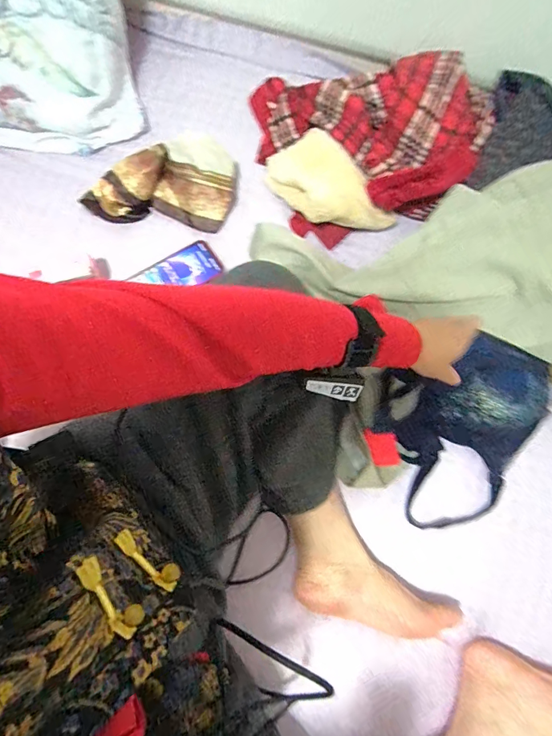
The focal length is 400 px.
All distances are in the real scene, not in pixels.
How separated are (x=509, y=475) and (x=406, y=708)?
1.073 ft

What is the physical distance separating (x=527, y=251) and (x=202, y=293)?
1.503ft

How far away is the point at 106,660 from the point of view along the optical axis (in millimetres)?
187

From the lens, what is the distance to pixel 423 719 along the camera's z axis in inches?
18.96

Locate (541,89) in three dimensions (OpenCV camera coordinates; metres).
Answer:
(0.409, -0.429, 0.615)

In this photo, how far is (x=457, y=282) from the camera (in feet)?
1.804

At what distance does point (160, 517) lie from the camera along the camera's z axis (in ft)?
1.364

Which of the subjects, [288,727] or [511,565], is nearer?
[288,727]

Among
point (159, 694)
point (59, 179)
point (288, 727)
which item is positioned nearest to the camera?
point (159, 694)

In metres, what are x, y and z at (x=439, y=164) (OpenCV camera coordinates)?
(0.233, -0.289, 0.566)

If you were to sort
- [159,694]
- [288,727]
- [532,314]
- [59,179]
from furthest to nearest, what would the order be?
[59,179], [532,314], [288,727], [159,694]

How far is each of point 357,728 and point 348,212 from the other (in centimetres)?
67.5

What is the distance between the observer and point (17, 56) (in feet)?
2.037

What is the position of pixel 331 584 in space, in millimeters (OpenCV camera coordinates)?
(70, 276, 505)

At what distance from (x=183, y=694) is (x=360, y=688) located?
0.264 m

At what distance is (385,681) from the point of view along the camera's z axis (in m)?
0.494

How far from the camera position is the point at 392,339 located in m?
0.405

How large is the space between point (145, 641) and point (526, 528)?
551mm

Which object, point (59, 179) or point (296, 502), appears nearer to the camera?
point (296, 502)

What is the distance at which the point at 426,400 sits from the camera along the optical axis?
0.568m

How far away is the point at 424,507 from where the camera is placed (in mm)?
540

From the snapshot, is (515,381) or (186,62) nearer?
(515,381)

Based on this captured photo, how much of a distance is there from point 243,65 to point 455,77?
1.261ft
